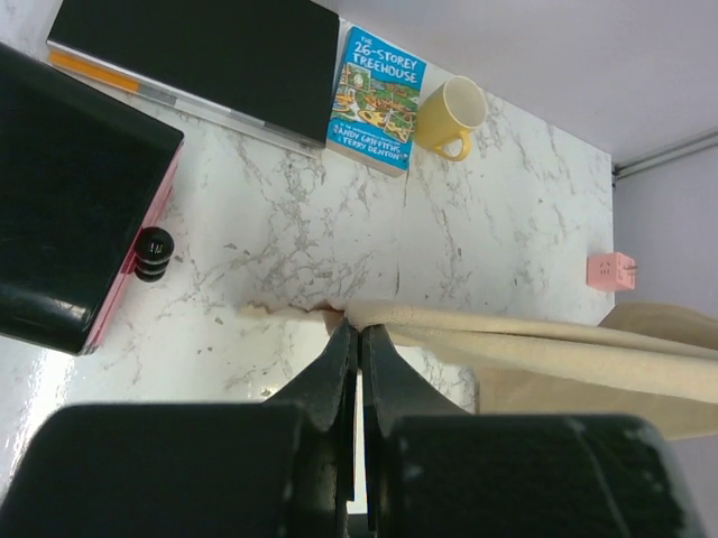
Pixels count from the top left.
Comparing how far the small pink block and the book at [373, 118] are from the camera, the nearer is the book.
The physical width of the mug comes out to 8.6 centimetres.
